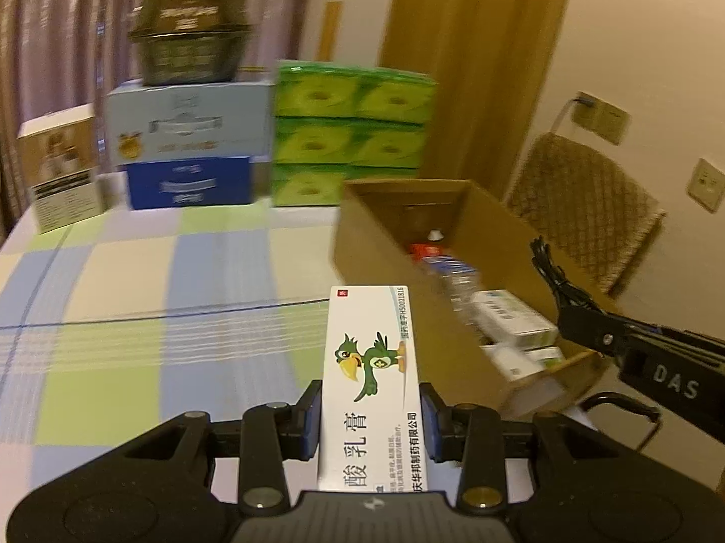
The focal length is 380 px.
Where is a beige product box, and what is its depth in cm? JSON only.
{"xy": [372, 430], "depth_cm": 12.9}
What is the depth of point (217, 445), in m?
0.09
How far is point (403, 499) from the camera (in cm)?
6.1
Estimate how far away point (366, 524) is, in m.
0.05
